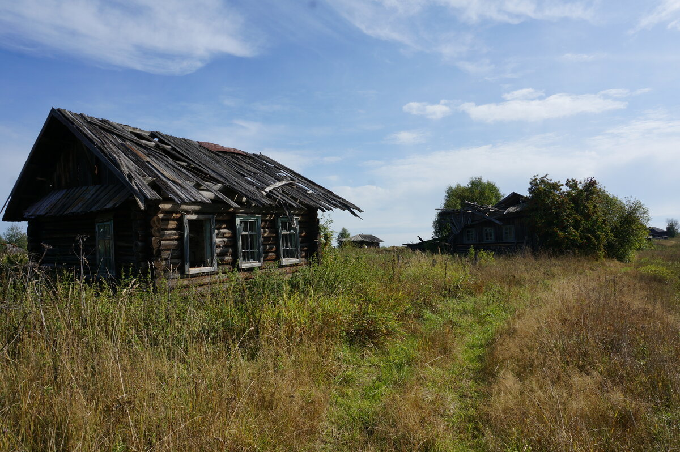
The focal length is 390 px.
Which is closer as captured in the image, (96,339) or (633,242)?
(96,339)

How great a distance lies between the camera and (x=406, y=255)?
15945 millimetres

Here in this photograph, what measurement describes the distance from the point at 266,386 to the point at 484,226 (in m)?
24.2

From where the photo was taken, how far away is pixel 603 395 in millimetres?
4234

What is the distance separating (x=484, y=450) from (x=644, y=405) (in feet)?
5.40

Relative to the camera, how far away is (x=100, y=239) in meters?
9.79

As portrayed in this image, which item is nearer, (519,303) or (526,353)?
(526,353)

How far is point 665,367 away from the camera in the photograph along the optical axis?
14.4 ft

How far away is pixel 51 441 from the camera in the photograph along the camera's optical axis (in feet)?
9.44

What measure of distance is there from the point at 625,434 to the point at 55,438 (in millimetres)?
4770

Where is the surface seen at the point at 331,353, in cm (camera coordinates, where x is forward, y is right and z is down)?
(559, -12, 181)

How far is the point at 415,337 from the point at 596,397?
125 inches

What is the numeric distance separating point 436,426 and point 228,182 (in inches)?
313

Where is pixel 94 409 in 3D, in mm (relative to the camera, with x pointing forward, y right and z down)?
(3191, -1992, 1487)

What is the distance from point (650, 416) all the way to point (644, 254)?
27.5 meters

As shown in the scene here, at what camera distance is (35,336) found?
13.0 feet

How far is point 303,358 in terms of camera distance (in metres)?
5.07

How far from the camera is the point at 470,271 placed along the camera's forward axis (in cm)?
1298

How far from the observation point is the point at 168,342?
4.38 meters

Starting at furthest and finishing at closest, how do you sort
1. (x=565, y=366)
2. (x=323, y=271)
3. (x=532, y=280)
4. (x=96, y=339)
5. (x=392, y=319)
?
1. (x=532, y=280)
2. (x=323, y=271)
3. (x=392, y=319)
4. (x=565, y=366)
5. (x=96, y=339)

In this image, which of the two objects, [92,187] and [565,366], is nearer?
[565,366]

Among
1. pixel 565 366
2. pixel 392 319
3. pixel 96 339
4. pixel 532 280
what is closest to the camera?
pixel 96 339

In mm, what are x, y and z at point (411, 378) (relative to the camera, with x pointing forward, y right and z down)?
(5219, 943, 2025)
